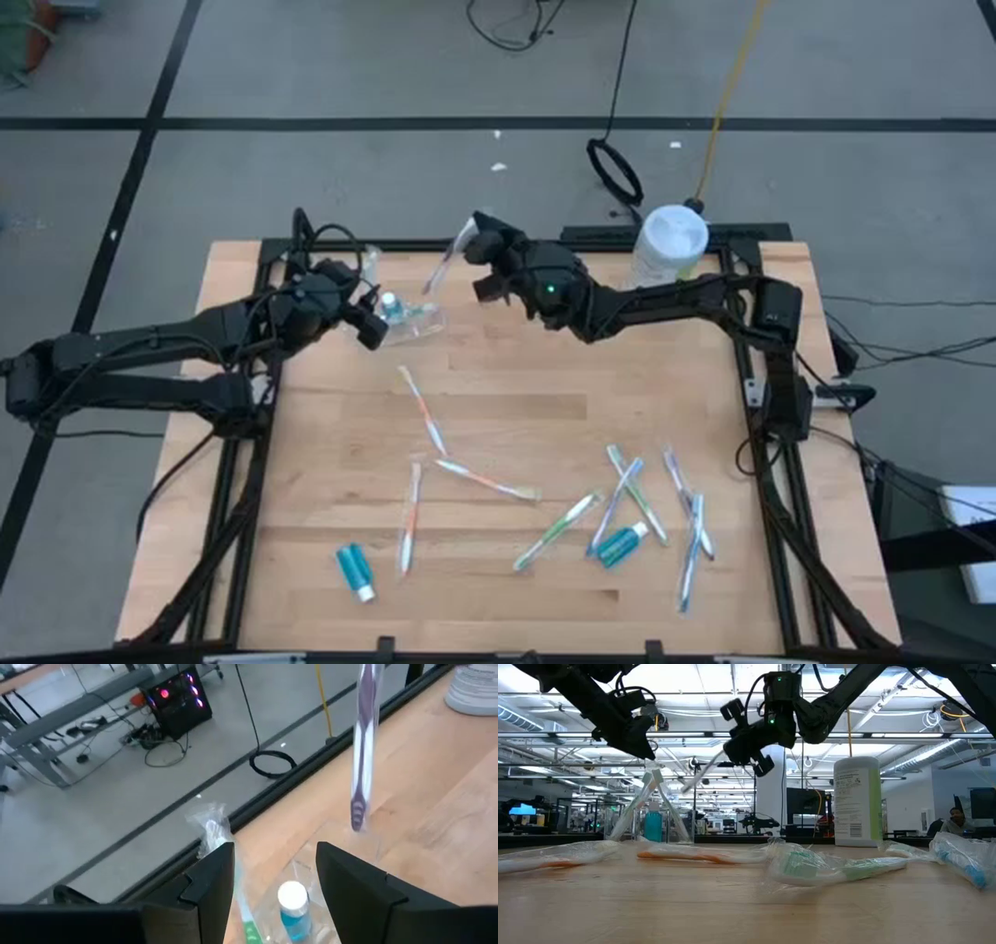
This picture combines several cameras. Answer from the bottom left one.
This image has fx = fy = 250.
The distance between the lens and the point at column 317, row 752 is 40.3 cm.
The picture puts the point at column 272, row 799 at a depth of 37.3 cm.
The blue toothpaste tube at pixel column 292, row 902 and the point at column 290, row 866 sit about 12.3 cm from each other.
Looking through the camera, the blue toothpaste tube at pixel column 292, row 902 is about 18.5 cm away.
By my estimate, the point at column 61, row 737 is 226.3 cm from the camera.
Comparing the point at column 290, row 866 with the point at column 116, row 710, the object at greater depth is the point at column 116, row 710.
